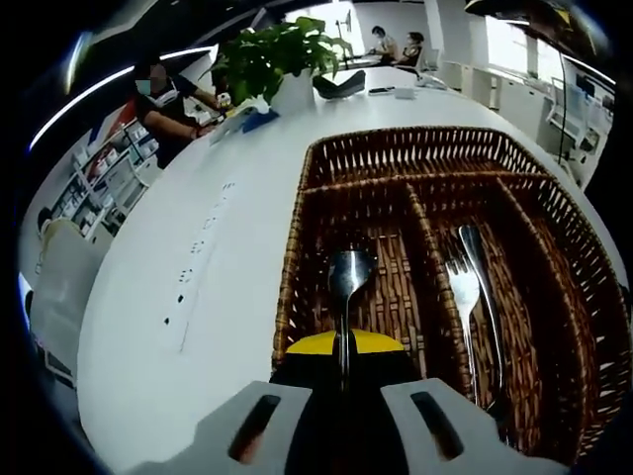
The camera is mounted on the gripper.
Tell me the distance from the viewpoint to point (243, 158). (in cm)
36.7 cm
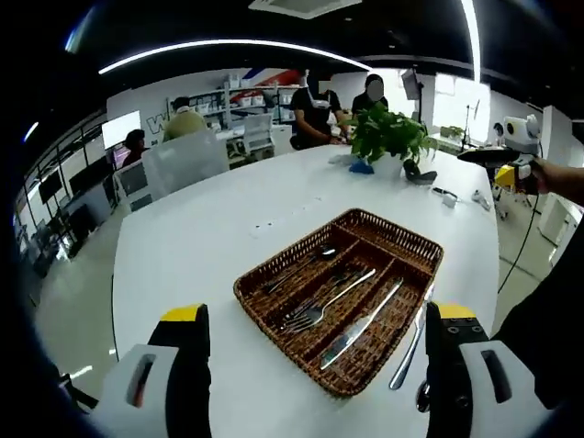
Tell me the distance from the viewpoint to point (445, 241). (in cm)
39.8 cm
